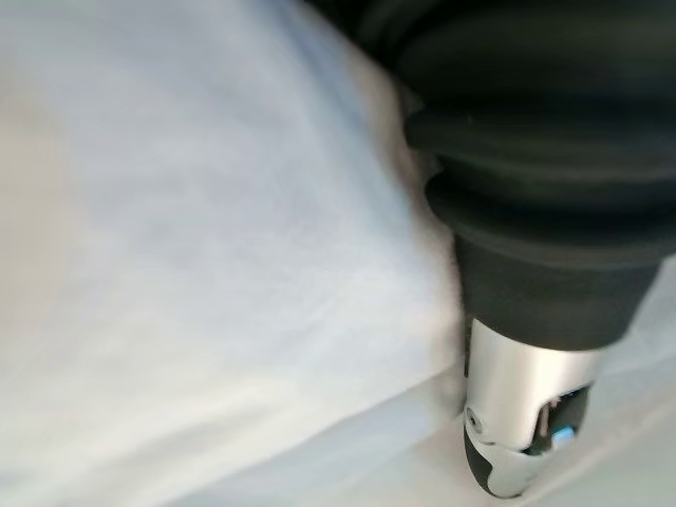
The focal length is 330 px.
Distance of pixel x=51, y=379 from the lens (millimetres)? Answer in JSON.
=> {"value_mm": 67}
Looking at this photo, what's the depth of pixel x=55, y=316 (millimetres)? Answer in JSON.
=> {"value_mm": 64}
Tell me whether pixel x=651, y=463 is closer to the camera than pixel x=659, y=119. Answer in JSON.
=> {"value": false}
Based on this photo, what's the distance between pixel x=282, y=106 and pixel x=51, y=379 (millimetres)? Answer in JSON.
=> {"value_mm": 71}
